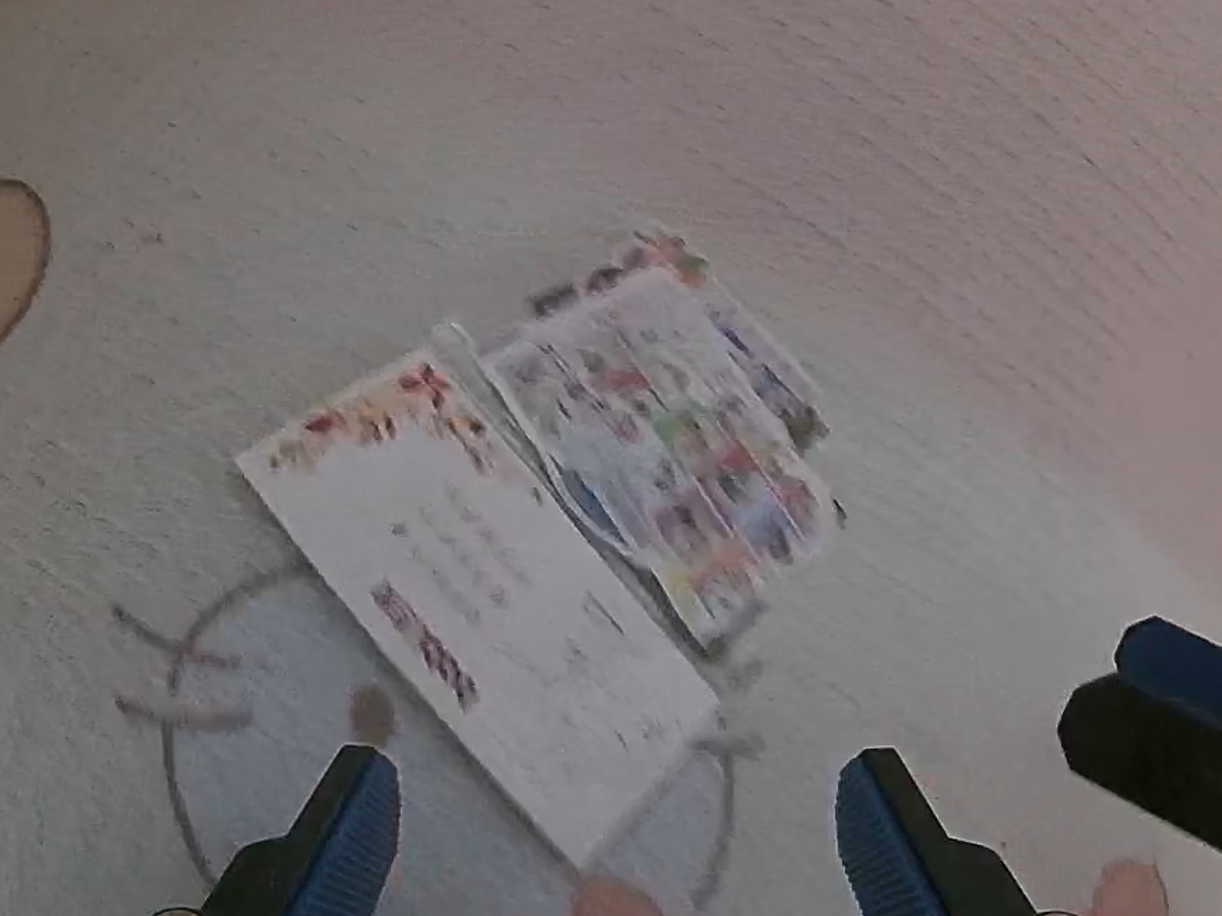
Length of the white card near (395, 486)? 10.4 cm
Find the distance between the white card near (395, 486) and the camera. 17.0 cm
